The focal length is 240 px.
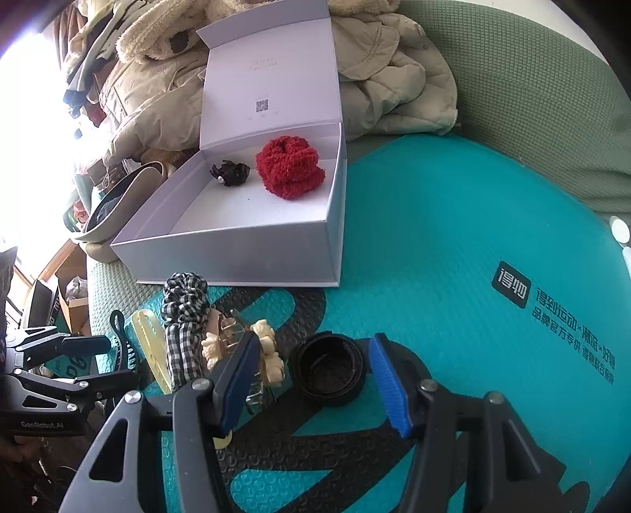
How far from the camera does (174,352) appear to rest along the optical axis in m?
0.117

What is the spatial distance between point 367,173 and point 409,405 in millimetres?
279

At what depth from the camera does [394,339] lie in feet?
0.496

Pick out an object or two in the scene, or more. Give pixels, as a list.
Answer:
- black coiled hair band [329,369]

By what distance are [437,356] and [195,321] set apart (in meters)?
0.157

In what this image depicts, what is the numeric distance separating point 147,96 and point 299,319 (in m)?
0.509

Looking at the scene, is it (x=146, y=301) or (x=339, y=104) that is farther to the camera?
(x=339, y=104)

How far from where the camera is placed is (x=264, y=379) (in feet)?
0.403

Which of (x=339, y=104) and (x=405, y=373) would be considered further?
(x=339, y=104)

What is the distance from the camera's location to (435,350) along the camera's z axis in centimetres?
14.1

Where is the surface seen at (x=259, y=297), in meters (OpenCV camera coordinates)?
(-0.043, 0.020, 0.190)

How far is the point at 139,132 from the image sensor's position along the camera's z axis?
274 millimetres

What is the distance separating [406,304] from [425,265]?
43mm

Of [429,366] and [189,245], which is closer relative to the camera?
[429,366]

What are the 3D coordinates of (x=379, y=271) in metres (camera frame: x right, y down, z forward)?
(0.053, -0.001, 0.188)

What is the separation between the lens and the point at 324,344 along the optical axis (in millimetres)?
137

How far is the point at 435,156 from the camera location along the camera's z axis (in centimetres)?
30.2

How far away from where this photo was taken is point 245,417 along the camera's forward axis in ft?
0.432
